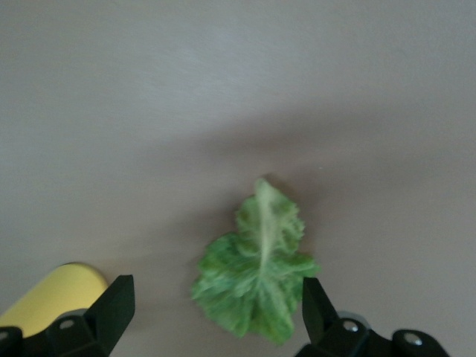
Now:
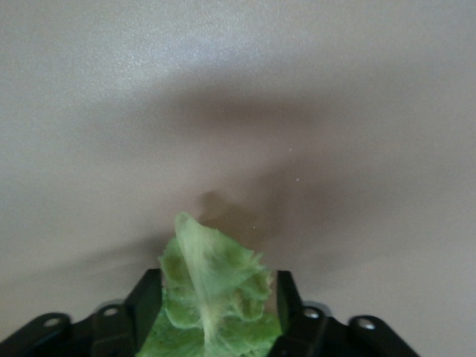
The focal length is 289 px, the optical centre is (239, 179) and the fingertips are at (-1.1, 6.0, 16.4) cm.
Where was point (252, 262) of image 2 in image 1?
[294, 212]
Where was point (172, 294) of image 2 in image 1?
[242, 236]
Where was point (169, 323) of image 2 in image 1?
[238, 256]
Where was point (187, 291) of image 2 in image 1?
[252, 233]
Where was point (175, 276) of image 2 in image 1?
[245, 223]
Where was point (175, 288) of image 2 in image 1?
[244, 232]
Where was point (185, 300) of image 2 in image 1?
[250, 239]
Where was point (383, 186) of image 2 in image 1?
[372, 173]
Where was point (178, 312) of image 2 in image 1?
[245, 247]
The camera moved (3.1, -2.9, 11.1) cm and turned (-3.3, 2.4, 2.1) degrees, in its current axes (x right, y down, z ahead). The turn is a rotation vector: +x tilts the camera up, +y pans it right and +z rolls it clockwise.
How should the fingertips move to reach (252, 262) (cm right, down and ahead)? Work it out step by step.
In image 1: (294, 212)
Lens distortion: small
With the camera's turn undone = (294, 212) rotated by (3.3, -2.4, -2.1) degrees = (282, 193)
Parallax in y = 193 - 262 = -69 px
Pixels from centre = 193 - 179 = 14 px
Depth = (focal length * move down - pixels from centre * move ahead) / parallax = (289 * (-2.9) - 14 * 11.1) / (-69) = (-838.1 - 155.4) / (-69) = -993.5 / (-69) = 14.4 cm
Right of the camera = (x - centre x) * depth / focal length = (252 - 239) * 14.4 / 289 = 0.6 cm
Down from the camera = (y - centre y) * depth / focal length = (262 - 179) * 14.4 / 289 = 4.1 cm
From the fingertips = (right, down, depth) - fingertips = (0.6, 4.1, 14.4) - (-1.1, 6.0, 16.4) = (1.7, -1.9, -2.0) cm
Between the fingers? no
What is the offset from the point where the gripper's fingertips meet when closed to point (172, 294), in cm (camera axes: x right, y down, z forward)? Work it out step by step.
In image 1: (242, 236)
Lens distortion: small
With the camera's turn undone = (242, 236) rotated by (3.3, -2.4, -2.1) degrees = (232, 219)
Parallax in y = 219 - 294 = -75 px
Pixels from centre = 219 - 179 = 40 px
Depth = (focal length * move down - pixels from centre * move ahead) / parallax = (289 * (-2.9) - 40 * 11.1) / (-75) = (-838.1 - 444) / (-75) = -1282.1 / (-75) = 17.1 cm
Right of the camera = (x - centre x) * depth / focal length = (172 - 239) * 17.1 / 289 = -4.0 cm
Down from the camera = (y - centre y) * depth / focal length = (294 - 179) * 17.1 / 289 = 6.8 cm
From the fingertips = (right, down, depth) - fingertips = (-4.0, 6.8, 17.1) - (-1.1, 6.0, 16.4) = (-2.9, 0.8, 0.7) cm
Between the fingers? maybe
